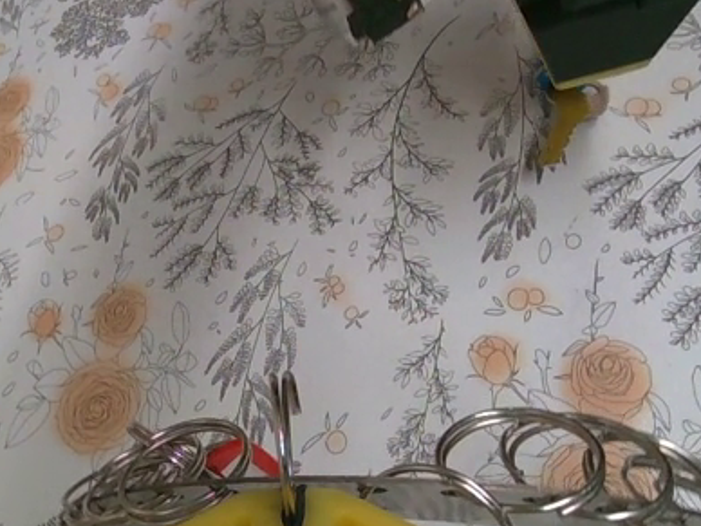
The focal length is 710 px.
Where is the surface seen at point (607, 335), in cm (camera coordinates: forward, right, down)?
(26.2, 9.2, 2.6)

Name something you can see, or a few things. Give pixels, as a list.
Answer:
- grey metal keyring (562,512)

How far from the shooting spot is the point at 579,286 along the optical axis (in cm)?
27.3

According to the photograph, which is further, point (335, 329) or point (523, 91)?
point (523, 91)

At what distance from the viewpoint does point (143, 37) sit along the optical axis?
39.2cm

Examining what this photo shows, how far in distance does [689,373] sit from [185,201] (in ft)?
0.719

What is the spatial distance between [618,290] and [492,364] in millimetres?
54

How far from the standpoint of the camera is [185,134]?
1.147 ft

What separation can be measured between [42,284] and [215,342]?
0.324 feet

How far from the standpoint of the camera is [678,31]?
1.043 feet

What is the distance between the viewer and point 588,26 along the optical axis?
236mm

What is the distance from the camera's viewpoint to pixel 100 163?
352 millimetres

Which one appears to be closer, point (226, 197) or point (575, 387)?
point (575, 387)

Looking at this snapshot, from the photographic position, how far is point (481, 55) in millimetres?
335

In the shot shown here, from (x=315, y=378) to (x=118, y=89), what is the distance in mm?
207

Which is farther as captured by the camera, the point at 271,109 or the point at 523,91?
the point at 271,109

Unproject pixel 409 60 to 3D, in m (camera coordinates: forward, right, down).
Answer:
(0.343, 0.027, -0.097)

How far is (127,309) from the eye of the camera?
1.006ft
